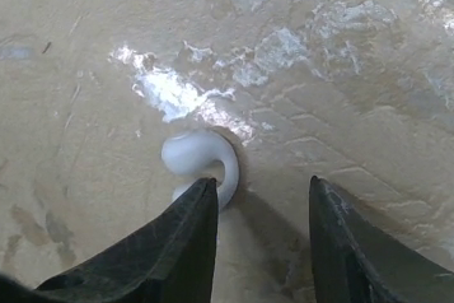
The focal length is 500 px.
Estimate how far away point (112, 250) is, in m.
0.091
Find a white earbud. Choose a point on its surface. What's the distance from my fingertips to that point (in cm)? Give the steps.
Where the fingertips would meet: at (261, 189), depth ≈ 14.9 cm
White earbud: at (192, 152), depth ≈ 16.4 cm
Forward = object depth - fingertip depth = 16.4 - 14.9 = 1.5 cm
Right of the fingertips ≈ -2.2 cm
Down from the fingertips ≈ -1.0 cm
Straight-line distance = √(forward² + right² + down²) = √(1.5² + (-2.2)² + (-1.0)²) = 2.8 cm
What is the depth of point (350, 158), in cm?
14.9
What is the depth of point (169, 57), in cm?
16.4
